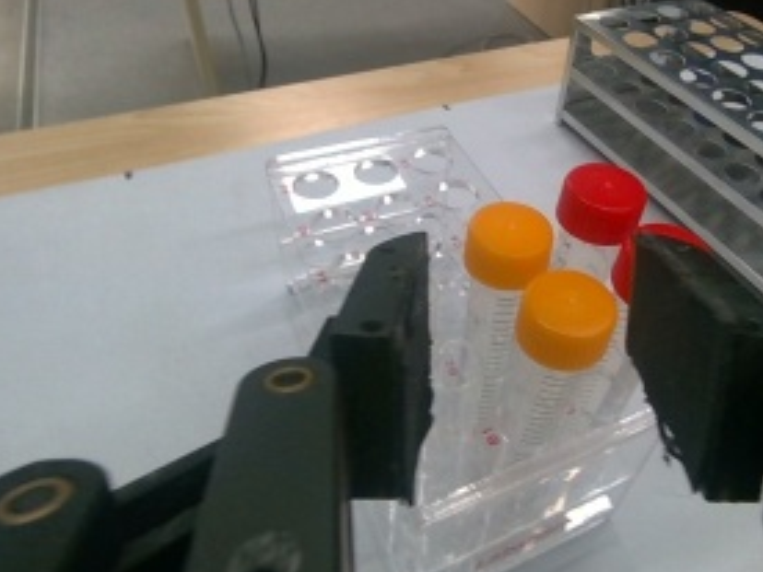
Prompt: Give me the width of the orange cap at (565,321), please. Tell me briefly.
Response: The true width of the orange cap at (565,321) is 1.9 centimeters.

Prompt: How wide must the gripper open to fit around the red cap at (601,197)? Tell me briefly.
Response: The red cap at (601,197) measures 1.9 centimeters across.

